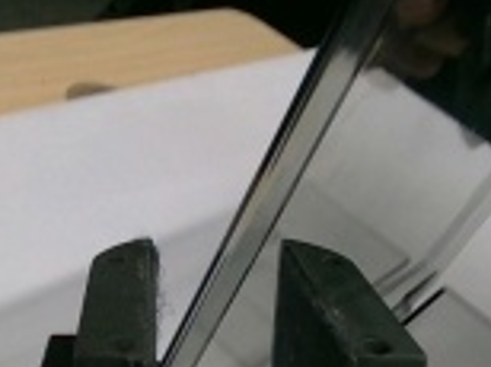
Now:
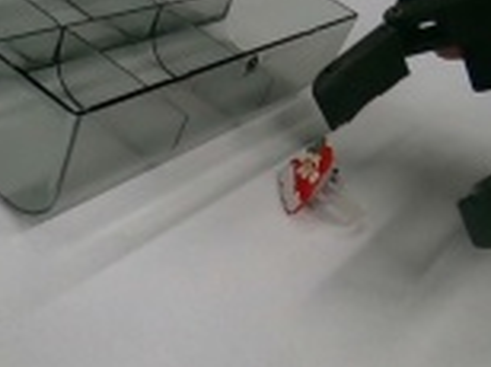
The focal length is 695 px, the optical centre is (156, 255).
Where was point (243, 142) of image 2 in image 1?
out of view
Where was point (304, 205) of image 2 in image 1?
out of view
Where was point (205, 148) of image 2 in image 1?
out of view
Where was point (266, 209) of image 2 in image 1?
out of view
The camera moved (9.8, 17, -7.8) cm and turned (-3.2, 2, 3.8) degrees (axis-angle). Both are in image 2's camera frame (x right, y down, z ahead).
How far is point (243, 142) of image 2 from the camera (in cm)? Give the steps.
Same point in image 1: out of view, so can't triangulate
Estimated depth ≈ 28.7 cm
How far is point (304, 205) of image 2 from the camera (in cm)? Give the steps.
Same point in image 1: out of view, so can't triangulate
Estimated depth ≈ 26.2 cm
